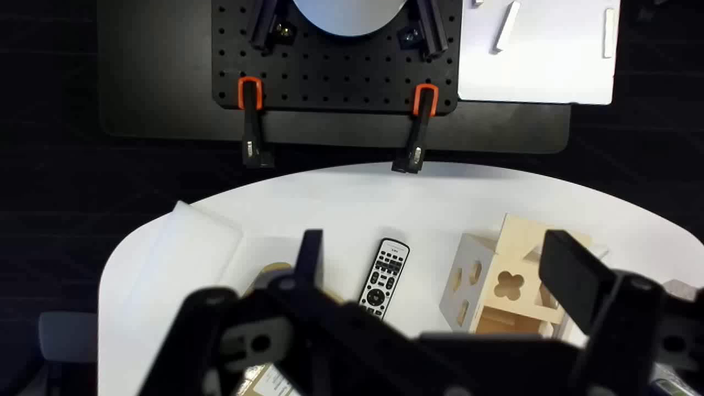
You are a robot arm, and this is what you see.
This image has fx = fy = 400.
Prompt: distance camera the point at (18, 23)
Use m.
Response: About 1.4 m

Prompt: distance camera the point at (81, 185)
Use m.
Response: About 1.5 m

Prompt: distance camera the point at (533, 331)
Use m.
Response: About 0.6 m

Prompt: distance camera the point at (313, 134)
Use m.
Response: About 0.5 m

